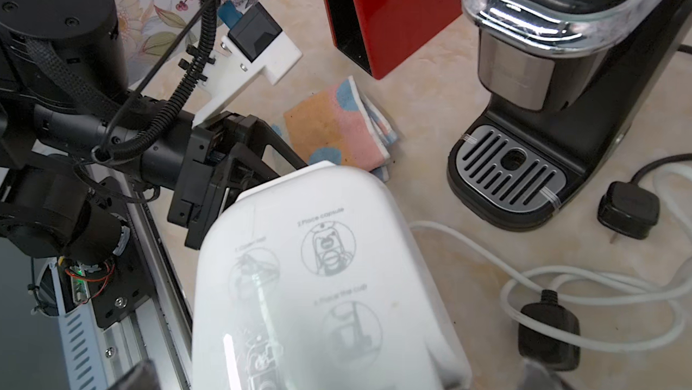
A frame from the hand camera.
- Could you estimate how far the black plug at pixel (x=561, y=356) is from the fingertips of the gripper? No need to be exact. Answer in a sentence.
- The black plug at pixel (x=561, y=356) is 10in away.
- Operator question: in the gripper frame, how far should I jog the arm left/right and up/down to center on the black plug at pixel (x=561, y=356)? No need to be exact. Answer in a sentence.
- Shift 7in to the right and 6in down.
